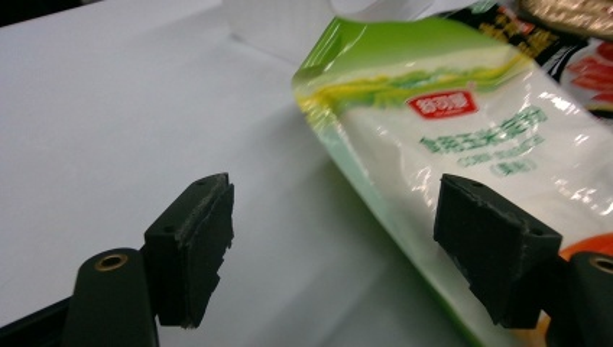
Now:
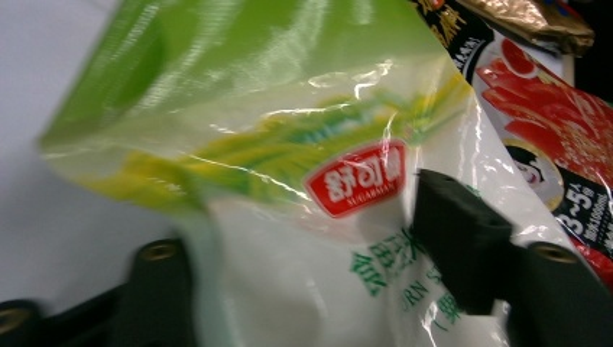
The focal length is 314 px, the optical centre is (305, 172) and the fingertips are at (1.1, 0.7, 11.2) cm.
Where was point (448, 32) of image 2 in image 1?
[539, 45]
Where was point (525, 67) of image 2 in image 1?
out of view
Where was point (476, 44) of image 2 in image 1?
[568, 49]
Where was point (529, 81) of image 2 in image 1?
out of view
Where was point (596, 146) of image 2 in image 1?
out of view
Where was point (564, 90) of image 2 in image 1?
out of view
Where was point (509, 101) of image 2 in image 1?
[599, 82]
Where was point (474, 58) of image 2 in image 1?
[566, 58]
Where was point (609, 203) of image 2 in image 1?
out of view
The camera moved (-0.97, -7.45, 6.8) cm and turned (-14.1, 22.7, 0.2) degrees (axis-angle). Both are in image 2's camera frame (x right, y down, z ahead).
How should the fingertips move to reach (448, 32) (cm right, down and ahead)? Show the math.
In image 1: (539, 45)
Lens distortion: small
Without the rotation = (539, 45) rotated by (14.1, -22.7, -0.2) degrees = (399, -22)
Shift in y = -22 - 32 = -54 px
Pixels from centre = -22 - 172 = -194 px
Depth = (focal length · move down - pixels from centre · move ahead) / shift = (314 · (-7.45) - (-194) · 6.8) / (-54) = (-2339.3 - (-1319.2)) / (-54) = -1020.1 / (-54) = 18.9 cm
Right of the camera = (x - centre x) · depth / focal length = (448 - 305) · 18.9 / 314 = 8.6 cm
Down from the camera = (y - centre y) · depth / focal length = (32 - 172) · 18.9 / 314 = -8.4 cm
Offset = (right, down, depth) - fingertips = (8.6, -8.4, 18.9) - (1.1, 0.7, 11.2) = (7.5, -9.1, 7.7) cm
Would closing now pinch that exact spot? no
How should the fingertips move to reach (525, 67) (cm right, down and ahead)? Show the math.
In image 1: out of view, so can't triangulate
Estimated depth ≈ 18.4 cm
Right of the camera ≈ 13.1 cm
Down from the camera ≈ -6.3 cm
Offset = (right, down, depth) - fingertips = (13.1, -6.3, 18.4) - (1.1, 0.7, 11.2) = (12.0, -7.0, 7.2) cm
Would closing now pinch that exact spot? no
